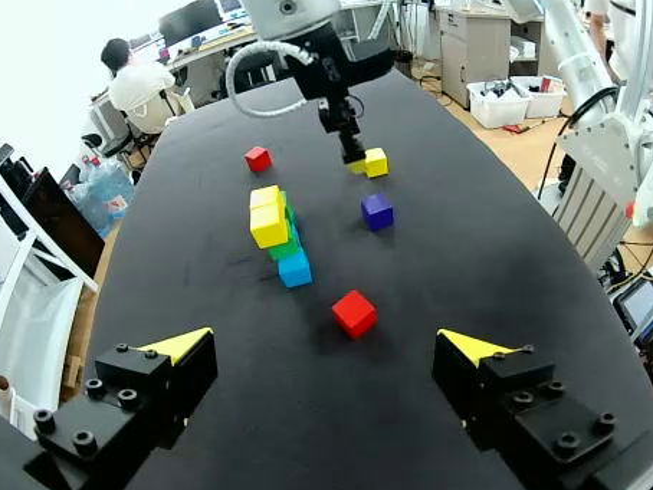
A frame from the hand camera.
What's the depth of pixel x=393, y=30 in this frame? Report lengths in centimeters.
The camera is 229.2 cm from pixel x=393, y=30.
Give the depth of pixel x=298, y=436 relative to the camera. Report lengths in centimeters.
Estimated at 23.7 cm.
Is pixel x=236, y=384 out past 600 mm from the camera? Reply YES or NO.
NO
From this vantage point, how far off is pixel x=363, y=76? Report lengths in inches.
Looks like 11.4 in.
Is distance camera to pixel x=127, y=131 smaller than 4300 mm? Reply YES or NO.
YES
